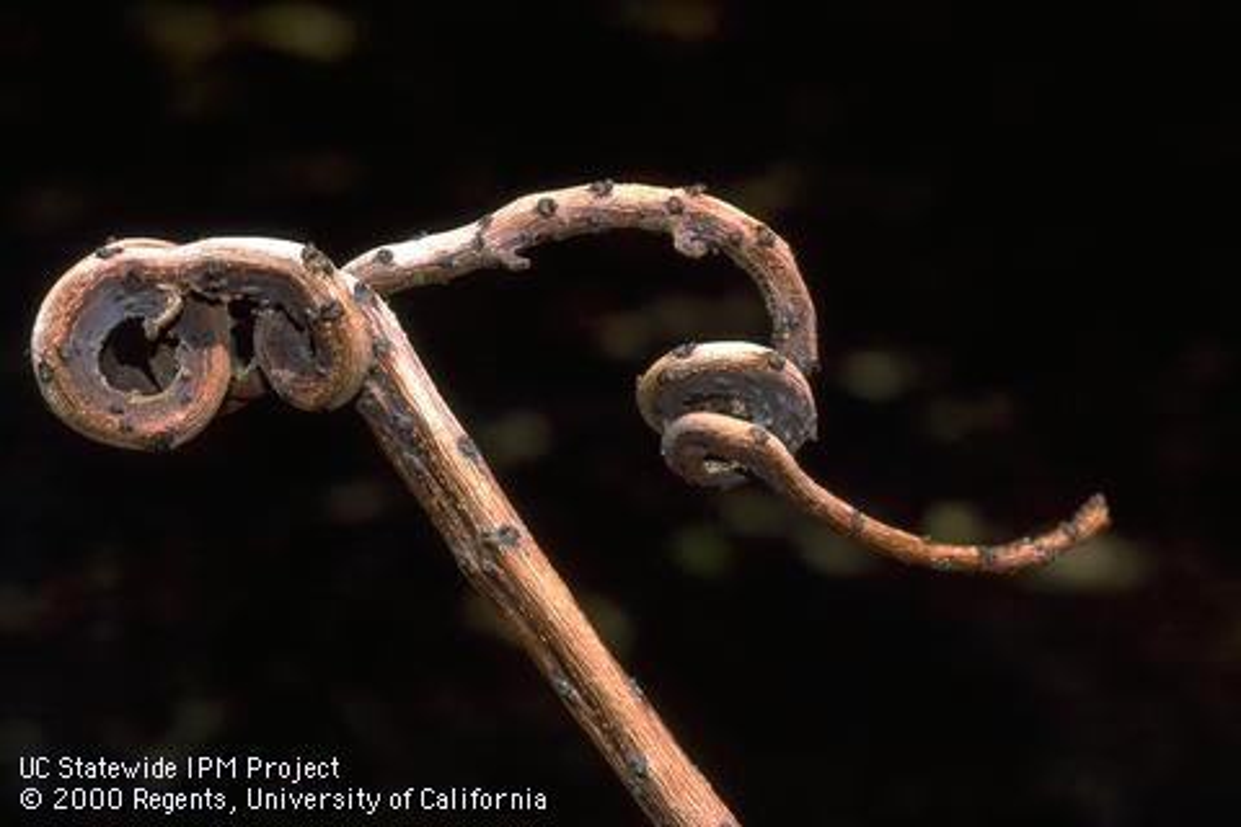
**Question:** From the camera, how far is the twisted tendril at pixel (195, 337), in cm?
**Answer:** It's 10.0 cm away.

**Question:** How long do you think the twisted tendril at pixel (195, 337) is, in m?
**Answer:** It's 0.012 m long.

